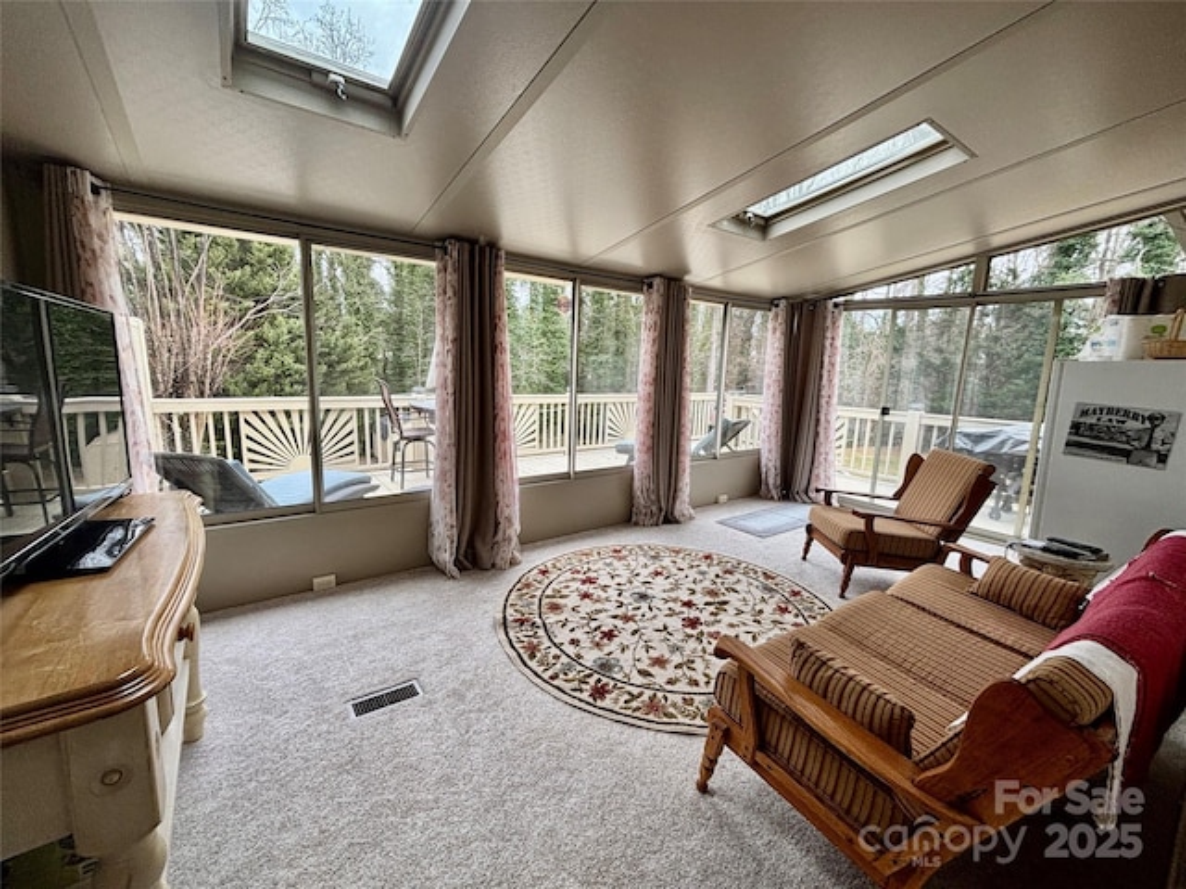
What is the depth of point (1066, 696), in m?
0.843
